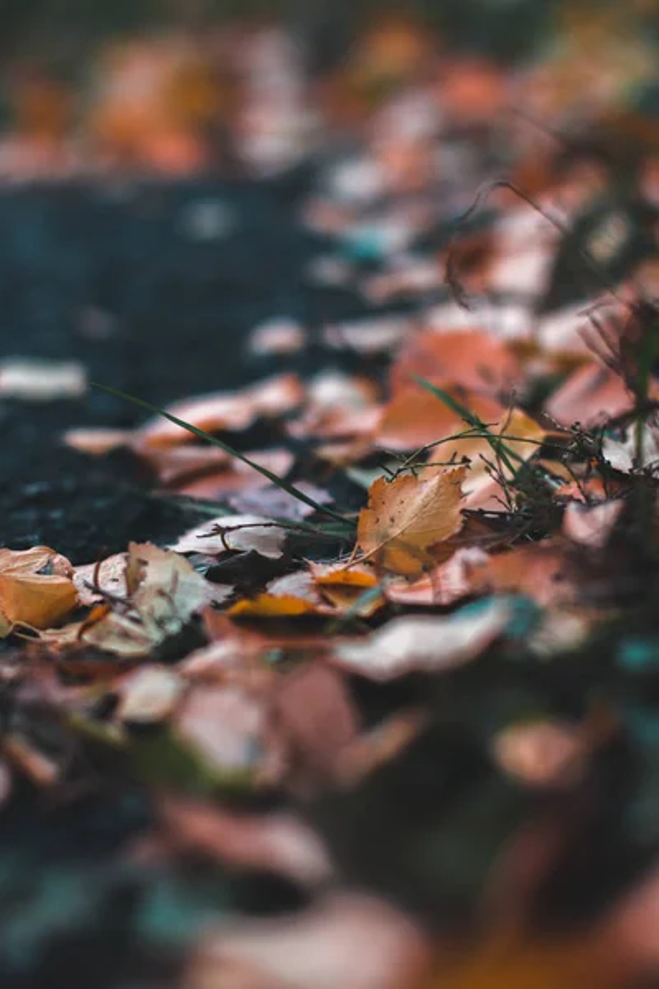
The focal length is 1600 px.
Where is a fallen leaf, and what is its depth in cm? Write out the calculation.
Location: (424, 643)
Opposite edges: (335, 661), (508, 622)
Size in the image = sqrt((508 - 335)**2 + (661 - 622)**2) = 177 px
True size ~ 5.4 cm
Depth = focal length * true size / size in the image = 1600 * 5.4 / 177 = 48.8 cm
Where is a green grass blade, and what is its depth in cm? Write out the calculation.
Location: (226, 450)
Opposite edges: (94, 381), (351, 523)
Size in the image = sqrt((351 - 94)**2 + (523 - 381)**2) = 294 px
True size ~ 10.8 cm
Depth = focal length * true size / size in the image = 1600 * 10.8 / 294 = 58.8 cm
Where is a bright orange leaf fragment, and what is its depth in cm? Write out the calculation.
Location: (411, 518)
Opposite edges: (363, 557), (465, 467)
Size in the image = sqrt((465 - 363)**2 + (557 - 467)**2) = 136 px
True size ~ 4.9 cm
Depth = focal length * true size / size in the image = 1600 * 4.9 / 136 = 57.6 cm
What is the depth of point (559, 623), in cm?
49.6
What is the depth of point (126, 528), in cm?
69.7
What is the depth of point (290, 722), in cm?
46.1
